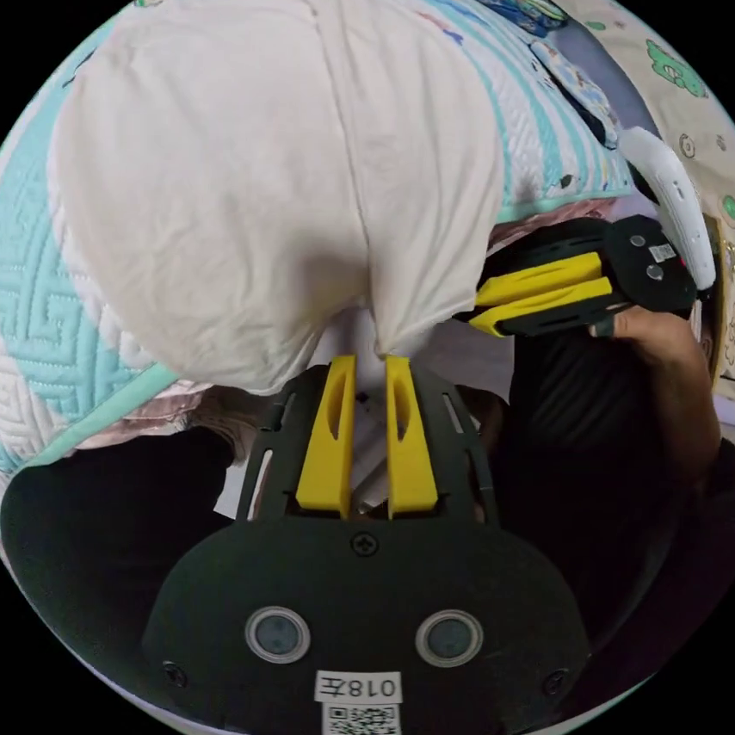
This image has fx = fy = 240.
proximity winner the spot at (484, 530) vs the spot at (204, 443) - The spot at (484, 530)
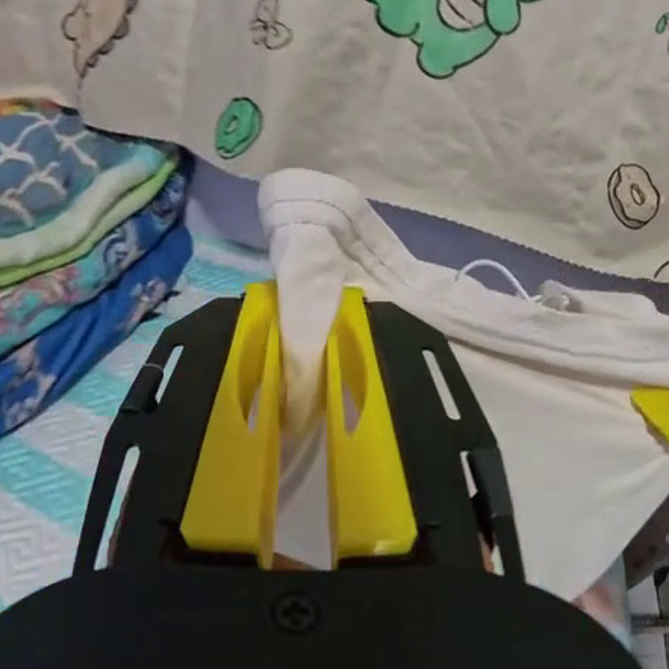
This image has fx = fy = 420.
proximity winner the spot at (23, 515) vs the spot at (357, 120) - The spot at (23, 515)
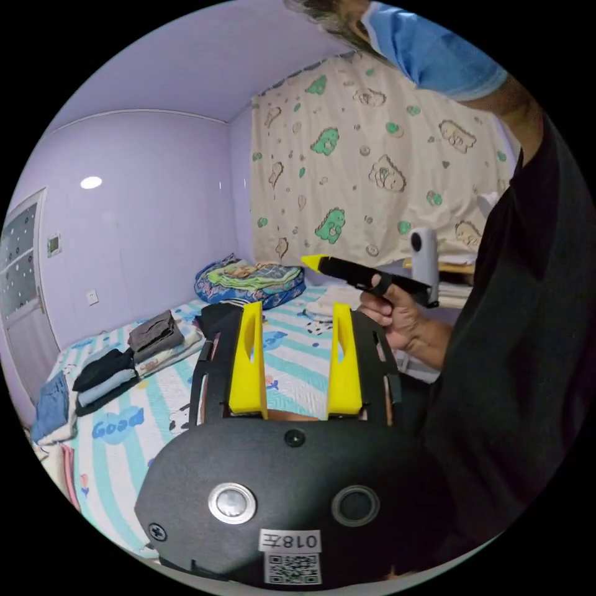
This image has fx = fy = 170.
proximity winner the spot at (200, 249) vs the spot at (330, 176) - The spot at (330, 176)
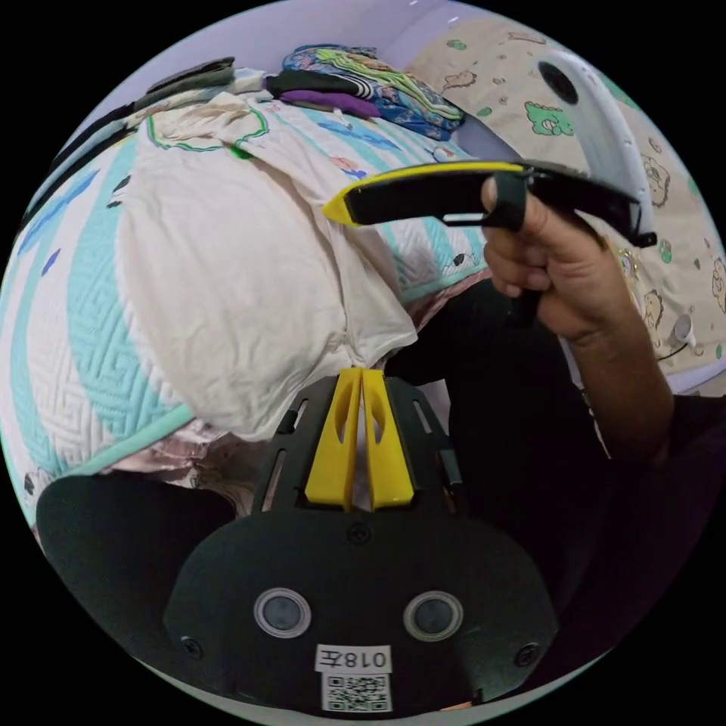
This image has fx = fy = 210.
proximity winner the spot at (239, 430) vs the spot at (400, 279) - The spot at (239, 430)
